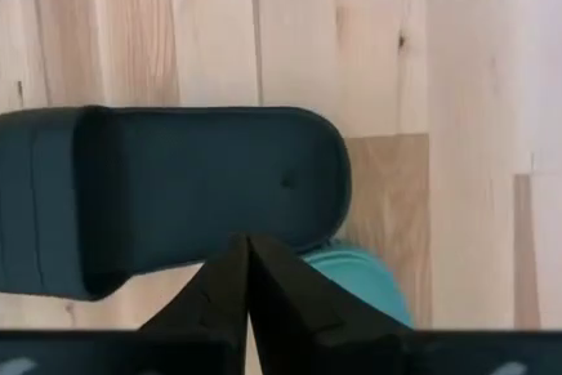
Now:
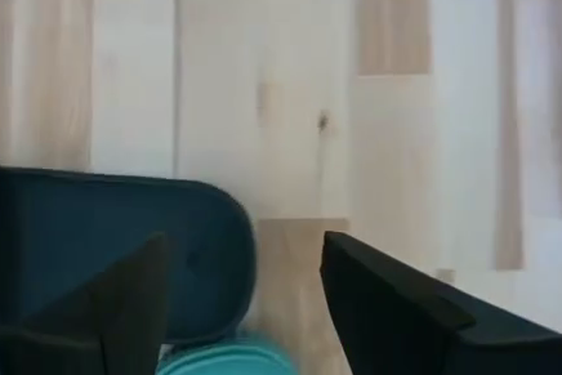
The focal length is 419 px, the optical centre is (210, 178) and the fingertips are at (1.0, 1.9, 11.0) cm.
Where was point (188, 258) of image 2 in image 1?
[284, 180]
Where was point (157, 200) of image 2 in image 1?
[251, 126]
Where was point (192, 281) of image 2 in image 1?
[291, 197]
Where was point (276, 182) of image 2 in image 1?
[358, 102]
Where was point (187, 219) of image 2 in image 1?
[282, 143]
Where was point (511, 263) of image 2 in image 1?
out of view
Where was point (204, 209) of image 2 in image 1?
[297, 132]
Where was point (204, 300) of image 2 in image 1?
[302, 212]
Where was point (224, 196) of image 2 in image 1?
[318, 119]
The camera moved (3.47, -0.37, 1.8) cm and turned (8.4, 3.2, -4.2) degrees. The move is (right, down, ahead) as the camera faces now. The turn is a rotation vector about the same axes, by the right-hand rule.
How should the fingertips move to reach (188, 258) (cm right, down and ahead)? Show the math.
In image 1: (284, 180)
Lens distortion: small
With the camera's turn undone = (284, 180) rotated by (-8.4, -3.2, 4.2) degrees = (258, 246)
Disparity in x = 258 − 188 = 70 px
Pixels from centre = 258 − 210 = 48 px
Depth = (focal length × move right − pixels from centre × move ahead) ÷ disparity = (419 × 3.47 − 48 × 1.8) ÷ 70 = (1453.93 − 86.4) ÷ 70 = 1367.53 ÷ 70 = 19.5 cm
Right of the camera = (x − centre x) × depth ÷ focal length = (188 − 210) × 19.5 ÷ 419 = -1.0 cm
Down from the camera = (y − centre y) × depth ÷ focal length = (258 − 178) × 19.5 ÷ 419 = 3.7 cm
Offset = (right, down, depth) − fingertips = (-1.0, 3.7, 19.5) − (1.0, 1.9, 11.0) = (-2.0, 1.8, 8.5) cm
Between the fingers? no
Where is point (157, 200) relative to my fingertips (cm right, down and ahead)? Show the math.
In image 1: (251, 126)
Lens distortion: small
With the camera's turn undone = (251, 126) rotated by (-8.4, -3.2, 4.2) degrees = (229, 190)
Disparity in x = 229 − 157 = 72 px
Pixels from centre = 229 − 210 = 19 px
Depth = (focal length × move right − pixels from centre × move ahead) ÷ disparity = (419 × 3.47 − 19 × 1.8) ÷ 72 = (1453.93 − 34.2) ÷ 72 = 1419.73 ÷ 72 = 19.7 cm
Right of the camera = (x − centre x) × depth ÷ focal length = (157 − 210) × 19.7 ÷ 419 = -2.5 cm
Down from the camera = (y − centre y) × depth ÷ focal length = (200 − 178) × 19.7 ÷ 419 = 1.0 cm
Offset = (right, down, depth) − fingertips = (-2.5, 1.0, 19.7) − (1.0, 1.9, 11.0) = (-3.5, -0.9, 8.7) cm
Between the fingers? no
